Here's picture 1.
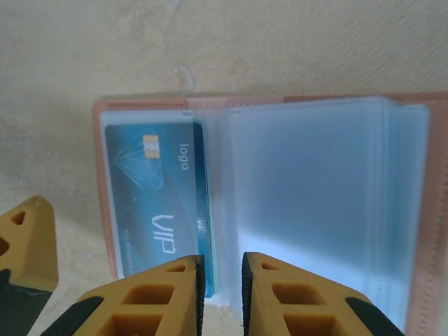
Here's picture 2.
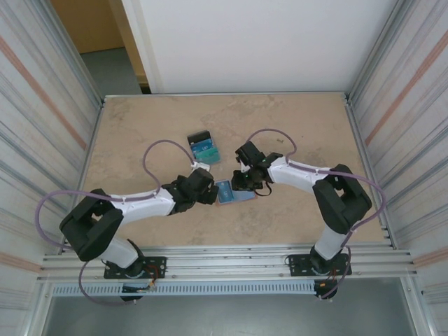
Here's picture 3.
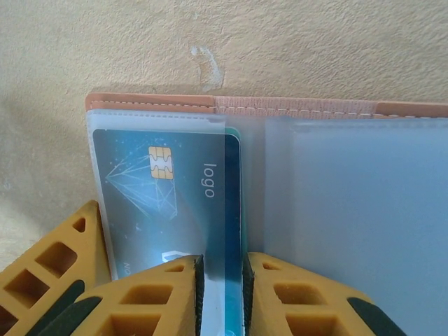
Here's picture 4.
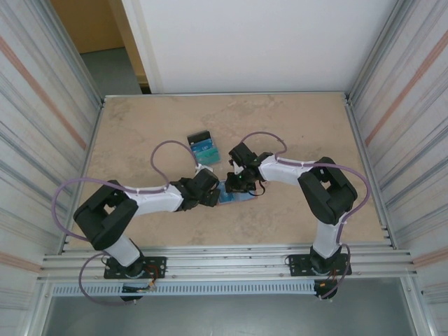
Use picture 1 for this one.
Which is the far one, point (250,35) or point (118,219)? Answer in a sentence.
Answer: Of point (250,35) and point (118,219), the one farther from the camera is point (118,219).
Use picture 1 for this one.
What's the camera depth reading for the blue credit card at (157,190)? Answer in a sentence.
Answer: The distance from the camera to the blue credit card at (157,190) is 0.134 m.
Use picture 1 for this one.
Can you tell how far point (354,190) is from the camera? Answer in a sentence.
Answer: The distance between the lens and point (354,190) is 0.101 m.
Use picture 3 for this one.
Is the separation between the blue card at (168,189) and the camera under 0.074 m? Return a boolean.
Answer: false
